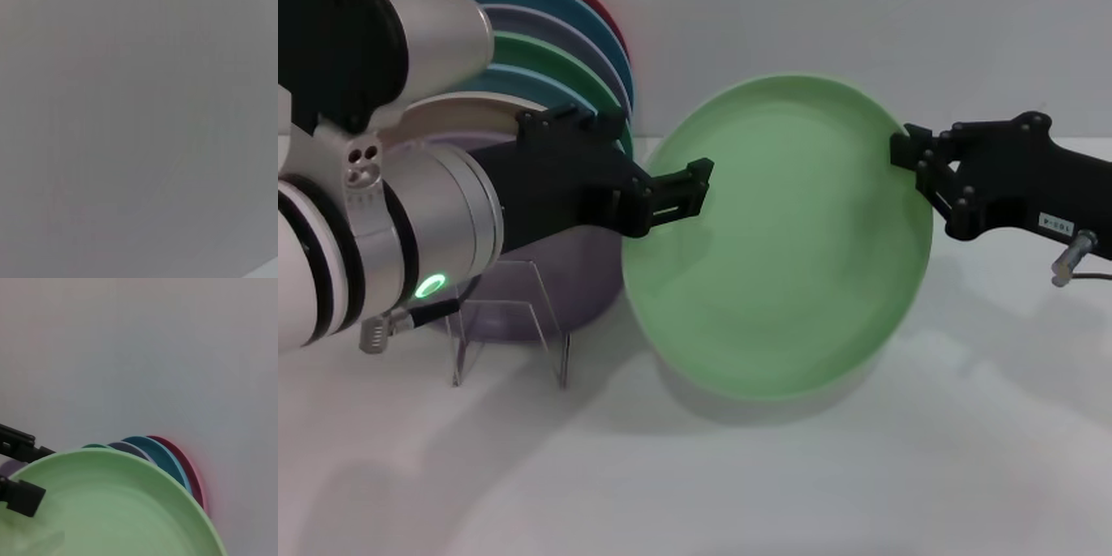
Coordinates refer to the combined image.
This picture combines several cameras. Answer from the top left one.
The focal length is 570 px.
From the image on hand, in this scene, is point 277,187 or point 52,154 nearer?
point 52,154

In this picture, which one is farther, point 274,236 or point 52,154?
point 274,236

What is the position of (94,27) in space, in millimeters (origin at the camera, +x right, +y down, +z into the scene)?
(-34, -86, 444)

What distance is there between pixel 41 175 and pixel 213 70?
18.6 cm

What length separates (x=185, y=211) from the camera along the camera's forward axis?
0.577 meters

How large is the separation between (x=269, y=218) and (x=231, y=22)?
0.838 feet

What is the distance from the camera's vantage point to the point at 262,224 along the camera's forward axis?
657 mm

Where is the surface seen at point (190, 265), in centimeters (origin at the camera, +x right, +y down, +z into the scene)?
(5.5, 13.5, 61.0)

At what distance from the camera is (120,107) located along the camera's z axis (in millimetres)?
484

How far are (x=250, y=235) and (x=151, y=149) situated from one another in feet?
0.663

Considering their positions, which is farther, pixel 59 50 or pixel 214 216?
pixel 214 216

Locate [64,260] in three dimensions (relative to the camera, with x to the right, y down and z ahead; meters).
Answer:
(-0.065, 0.107, 0.511)

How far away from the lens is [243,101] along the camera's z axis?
56.7 cm

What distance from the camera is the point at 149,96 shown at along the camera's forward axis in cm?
49.7

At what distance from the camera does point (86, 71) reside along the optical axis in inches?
17.87

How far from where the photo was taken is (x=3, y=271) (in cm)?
47.8

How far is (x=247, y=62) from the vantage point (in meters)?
0.549

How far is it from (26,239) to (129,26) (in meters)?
0.193

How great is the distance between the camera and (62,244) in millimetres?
502

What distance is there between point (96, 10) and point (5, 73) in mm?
84

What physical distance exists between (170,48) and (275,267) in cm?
34.5
